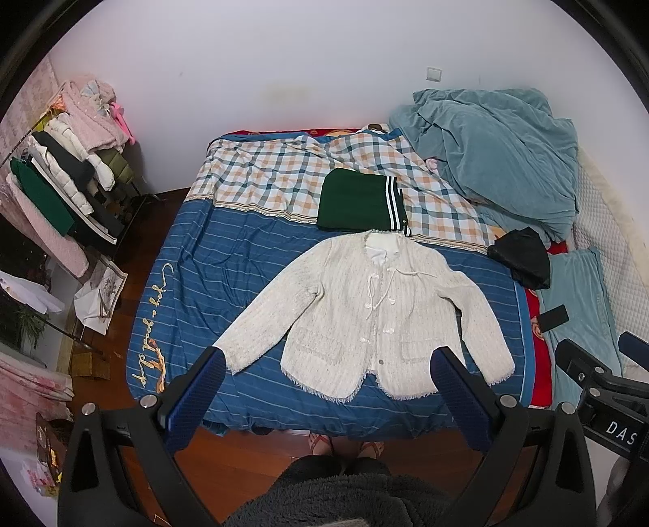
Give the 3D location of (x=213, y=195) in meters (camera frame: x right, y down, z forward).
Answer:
(-0.496, -0.346, 0.979)

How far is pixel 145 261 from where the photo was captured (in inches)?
55.94

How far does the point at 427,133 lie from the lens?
96.4cm

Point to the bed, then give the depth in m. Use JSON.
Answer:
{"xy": [243, 251], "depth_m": 0.845}

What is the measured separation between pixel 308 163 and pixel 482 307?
941 millimetres

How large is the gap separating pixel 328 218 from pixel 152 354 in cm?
78.4

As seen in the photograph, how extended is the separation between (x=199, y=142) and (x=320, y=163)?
0.900m

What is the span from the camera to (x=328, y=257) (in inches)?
32.32

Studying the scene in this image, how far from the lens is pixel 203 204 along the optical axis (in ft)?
3.082

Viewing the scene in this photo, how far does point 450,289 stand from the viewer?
743 millimetres

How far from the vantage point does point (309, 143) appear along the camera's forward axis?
1.152m

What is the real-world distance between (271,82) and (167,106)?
67.0 cm

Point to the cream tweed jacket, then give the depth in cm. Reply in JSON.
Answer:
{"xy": [377, 316], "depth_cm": 72.1}

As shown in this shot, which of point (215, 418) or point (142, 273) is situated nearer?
point (215, 418)

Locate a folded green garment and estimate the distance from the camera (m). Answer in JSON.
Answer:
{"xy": [357, 201], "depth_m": 0.883}

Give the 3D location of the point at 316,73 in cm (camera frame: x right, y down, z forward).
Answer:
(-5.2, -103.3, 97.2)

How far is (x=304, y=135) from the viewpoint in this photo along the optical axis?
117.4 centimetres

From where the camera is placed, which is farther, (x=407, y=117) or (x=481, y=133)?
(x=407, y=117)

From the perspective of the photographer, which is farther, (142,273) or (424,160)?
(142,273)

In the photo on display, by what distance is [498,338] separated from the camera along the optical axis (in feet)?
2.115
